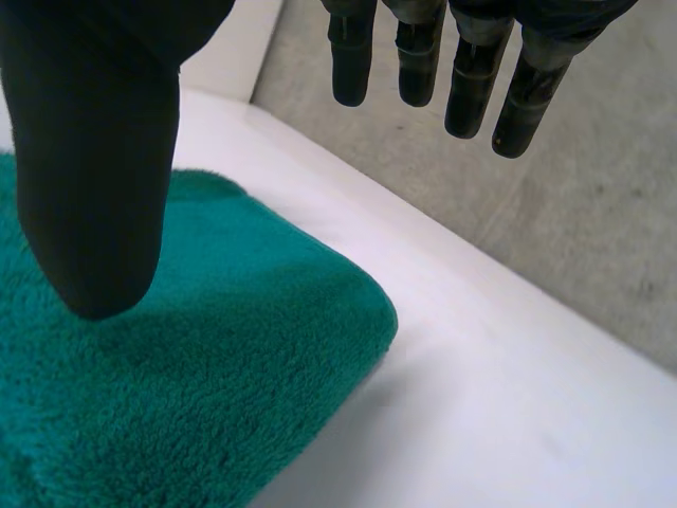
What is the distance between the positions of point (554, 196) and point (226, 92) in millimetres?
633

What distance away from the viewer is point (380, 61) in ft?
2.331

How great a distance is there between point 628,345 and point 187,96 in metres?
0.762

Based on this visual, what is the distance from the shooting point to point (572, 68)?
21.24 inches

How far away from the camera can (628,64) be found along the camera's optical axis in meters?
0.505

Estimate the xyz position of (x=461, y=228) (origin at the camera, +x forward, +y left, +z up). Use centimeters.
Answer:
(65.0, -19.8, 3.5)

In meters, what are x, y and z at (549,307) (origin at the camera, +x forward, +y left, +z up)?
(0.539, -0.279, -0.074)

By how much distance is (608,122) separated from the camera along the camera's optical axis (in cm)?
52.2

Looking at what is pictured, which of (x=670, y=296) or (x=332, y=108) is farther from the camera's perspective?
(x=332, y=108)

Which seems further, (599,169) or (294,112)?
(294,112)

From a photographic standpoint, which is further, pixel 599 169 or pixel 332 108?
pixel 332 108

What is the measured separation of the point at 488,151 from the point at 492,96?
7.9cm

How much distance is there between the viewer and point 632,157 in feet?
1.676

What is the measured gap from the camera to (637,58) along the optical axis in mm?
500

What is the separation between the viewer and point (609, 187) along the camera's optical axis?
52.7 centimetres

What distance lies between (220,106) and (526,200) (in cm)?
53.9

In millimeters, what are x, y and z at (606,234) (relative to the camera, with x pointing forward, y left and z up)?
(534, -351, 21)

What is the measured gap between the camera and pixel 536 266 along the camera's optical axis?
58.9 cm

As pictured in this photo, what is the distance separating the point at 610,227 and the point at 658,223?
1.92 inches

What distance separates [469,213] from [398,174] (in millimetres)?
140

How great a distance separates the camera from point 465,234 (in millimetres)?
646
